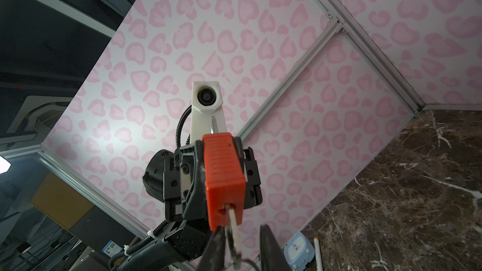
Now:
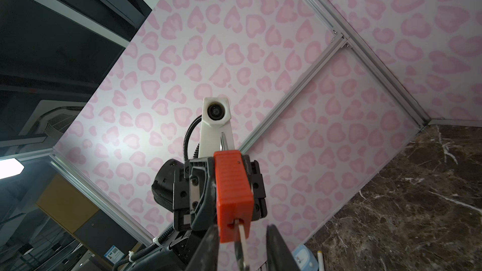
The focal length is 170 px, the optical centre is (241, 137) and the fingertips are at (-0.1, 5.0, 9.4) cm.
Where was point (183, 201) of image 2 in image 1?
[175, 190]
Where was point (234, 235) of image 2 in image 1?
[225, 221]
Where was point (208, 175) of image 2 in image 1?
[196, 159]
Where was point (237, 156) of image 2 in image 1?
[227, 139]
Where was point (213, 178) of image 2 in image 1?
[202, 162]
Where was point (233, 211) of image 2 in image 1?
[223, 196]
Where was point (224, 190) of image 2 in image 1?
[213, 174]
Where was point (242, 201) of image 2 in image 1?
[233, 184]
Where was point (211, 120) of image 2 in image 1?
[201, 106]
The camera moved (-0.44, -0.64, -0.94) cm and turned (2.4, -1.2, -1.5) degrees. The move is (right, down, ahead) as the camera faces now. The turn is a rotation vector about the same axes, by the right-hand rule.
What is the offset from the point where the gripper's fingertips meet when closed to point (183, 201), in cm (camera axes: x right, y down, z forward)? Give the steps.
Match in image 1: (175, 190)
Lens distortion: small
Corrected for the turn = (175, 190) rotated by (-2.4, 1.2, 1.5) degrees = (177, 196)
Disparity in x = 177 - 183 = -6 px, too small to triangulate
Depth: about 17.9 cm
Right of the camera: about -6.0 cm
Down from the camera: about 6.2 cm
Offset = (right, down, depth) - fingertips = (-6.0, 6.2, 17.9) - (-0.1, 5.0, 9.4) = (-5.9, 1.2, 8.5) cm
Would closing now pinch that exact spot? no
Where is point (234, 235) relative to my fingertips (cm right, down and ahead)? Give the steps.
Match in image 1: (225, 221)
Lens distortion: small
Corrected for the turn = (225, 221) rotated by (-2.4, 1.2, 1.5) degrees = (226, 229)
Disparity in x = 226 - 234 = -8 px, too small to triangulate
Depth: about 10.1 cm
Right of the camera: about -0.4 cm
Down from the camera: about 5.4 cm
Offset = (right, down, depth) - fingertips = (-0.4, 5.4, 10.1) - (-0.1, 5.0, 9.4) = (-0.3, 0.4, 0.7) cm
Would closing now pinch that exact spot? yes
